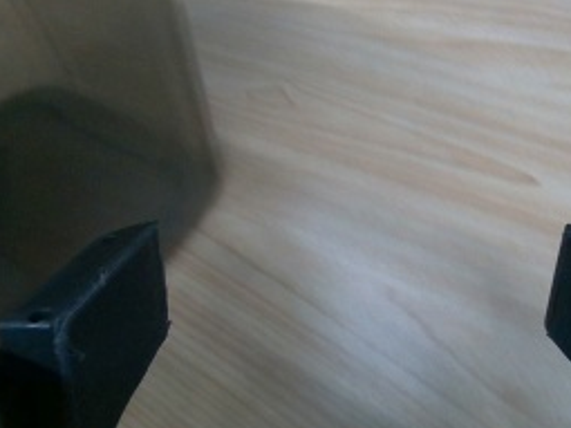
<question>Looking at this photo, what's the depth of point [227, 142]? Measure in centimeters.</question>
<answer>18.4 centimeters</answer>
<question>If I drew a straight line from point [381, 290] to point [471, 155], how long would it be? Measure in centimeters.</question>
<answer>6.0 centimeters</answer>
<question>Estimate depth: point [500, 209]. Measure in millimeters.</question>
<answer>149 millimeters</answer>
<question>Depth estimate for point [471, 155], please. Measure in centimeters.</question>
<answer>16.3 centimeters</answer>
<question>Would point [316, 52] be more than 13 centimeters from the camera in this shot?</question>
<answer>yes</answer>
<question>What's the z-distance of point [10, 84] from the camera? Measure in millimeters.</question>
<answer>226 millimeters</answer>
